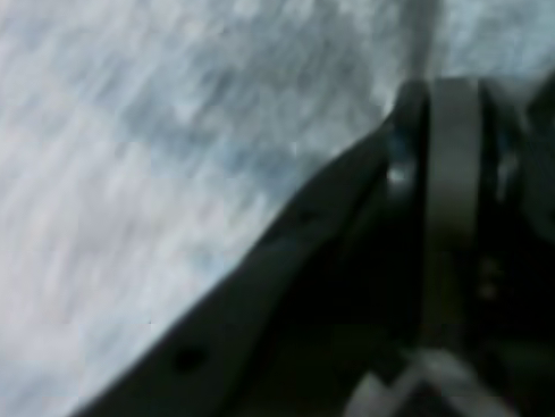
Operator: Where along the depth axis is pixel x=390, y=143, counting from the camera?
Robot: Approx. 0.095 m.
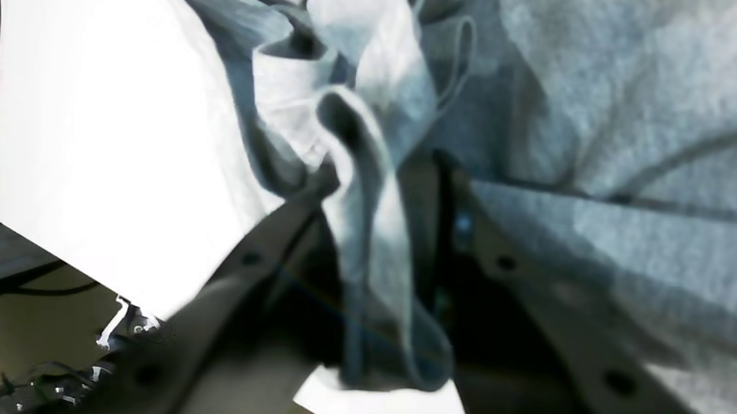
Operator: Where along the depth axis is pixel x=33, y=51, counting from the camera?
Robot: Approx. 0.310 m.
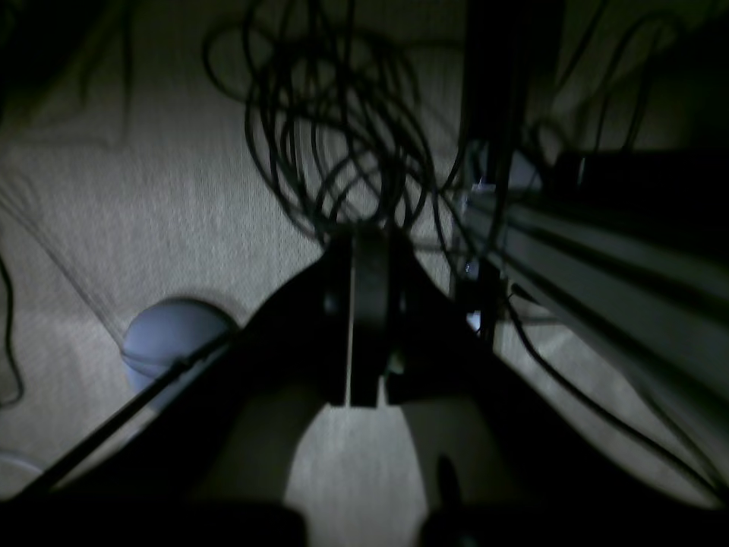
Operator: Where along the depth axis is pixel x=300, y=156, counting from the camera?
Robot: Approx. 0.356 m.
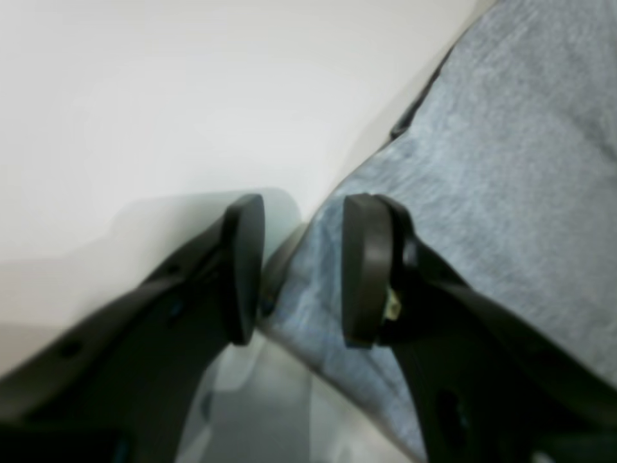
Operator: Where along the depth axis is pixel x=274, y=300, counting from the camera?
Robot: Approx. 0.143 m.
